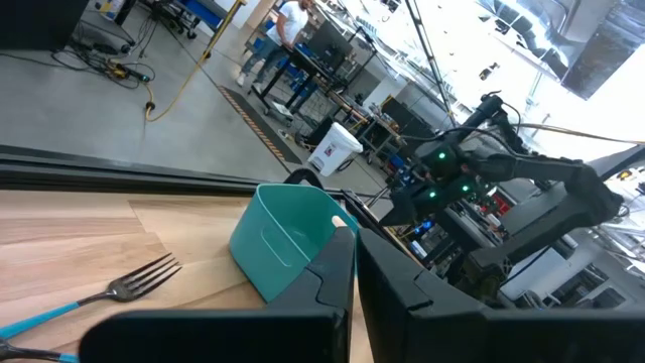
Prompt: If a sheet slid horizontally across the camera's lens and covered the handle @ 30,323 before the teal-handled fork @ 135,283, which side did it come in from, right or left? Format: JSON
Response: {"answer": "left"}

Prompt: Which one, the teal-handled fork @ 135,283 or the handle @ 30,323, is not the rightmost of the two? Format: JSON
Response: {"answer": "the handle"}

